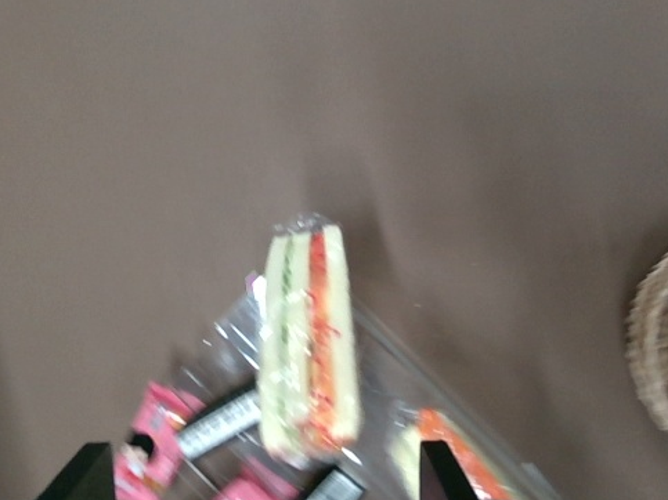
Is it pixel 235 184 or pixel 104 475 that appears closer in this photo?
pixel 104 475

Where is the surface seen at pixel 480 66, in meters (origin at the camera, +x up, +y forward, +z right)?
(0.168, 0.501, 0.134)

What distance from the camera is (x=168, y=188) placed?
1.695ft

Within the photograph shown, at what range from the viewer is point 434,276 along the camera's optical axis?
0.507 meters

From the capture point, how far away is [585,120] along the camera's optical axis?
497 millimetres

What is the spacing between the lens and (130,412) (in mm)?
523

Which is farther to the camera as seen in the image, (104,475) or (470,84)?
(470,84)

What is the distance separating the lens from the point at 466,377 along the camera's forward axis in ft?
1.663

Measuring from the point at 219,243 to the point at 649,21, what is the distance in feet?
1.445

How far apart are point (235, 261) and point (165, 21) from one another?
0.244m

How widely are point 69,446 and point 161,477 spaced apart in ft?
0.455

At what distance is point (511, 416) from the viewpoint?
1.659 ft

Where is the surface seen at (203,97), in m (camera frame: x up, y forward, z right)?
(0.148, 0.513, -0.126)

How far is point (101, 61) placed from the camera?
1.698ft

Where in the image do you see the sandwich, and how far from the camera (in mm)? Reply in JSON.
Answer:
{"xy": [307, 340], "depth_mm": 291}

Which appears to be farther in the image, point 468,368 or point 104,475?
point 468,368

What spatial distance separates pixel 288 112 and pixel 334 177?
0.076 m

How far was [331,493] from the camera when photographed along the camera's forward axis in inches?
14.69
